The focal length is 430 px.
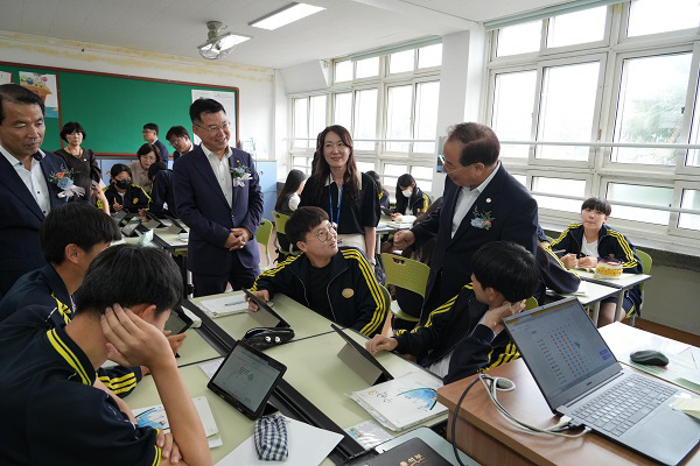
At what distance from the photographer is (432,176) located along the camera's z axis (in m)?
6.27

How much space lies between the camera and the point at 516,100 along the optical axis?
5.27 m

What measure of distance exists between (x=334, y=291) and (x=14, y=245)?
1.39 meters

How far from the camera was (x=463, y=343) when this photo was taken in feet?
4.58

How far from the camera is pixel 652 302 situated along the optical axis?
4.00 metres

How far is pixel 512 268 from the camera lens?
4.92 ft

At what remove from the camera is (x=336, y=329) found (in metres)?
1.55

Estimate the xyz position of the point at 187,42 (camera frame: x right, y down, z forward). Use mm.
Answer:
(-2514, -2946, 6668)

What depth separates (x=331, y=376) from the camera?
139 cm

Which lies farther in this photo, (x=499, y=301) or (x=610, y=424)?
(x=499, y=301)

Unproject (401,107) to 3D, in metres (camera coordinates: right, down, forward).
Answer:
(0.83, -2.00, 6.89)

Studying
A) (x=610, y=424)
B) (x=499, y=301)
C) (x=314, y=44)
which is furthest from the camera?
(x=314, y=44)

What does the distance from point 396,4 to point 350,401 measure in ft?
13.9

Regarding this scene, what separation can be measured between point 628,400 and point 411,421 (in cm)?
57

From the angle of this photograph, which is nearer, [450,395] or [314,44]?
[450,395]

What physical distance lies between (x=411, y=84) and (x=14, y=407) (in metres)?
6.55

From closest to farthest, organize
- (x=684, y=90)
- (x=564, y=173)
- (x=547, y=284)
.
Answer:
1. (x=547, y=284)
2. (x=684, y=90)
3. (x=564, y=173)

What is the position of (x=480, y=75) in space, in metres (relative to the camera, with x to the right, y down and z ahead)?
(1.60, -1.95, 5.31)

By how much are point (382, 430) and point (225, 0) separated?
4914 mm

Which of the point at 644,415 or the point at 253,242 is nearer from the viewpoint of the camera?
the point at 644,415

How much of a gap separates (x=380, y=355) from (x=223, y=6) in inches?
188

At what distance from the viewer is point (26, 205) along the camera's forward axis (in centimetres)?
186

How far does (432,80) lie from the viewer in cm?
626
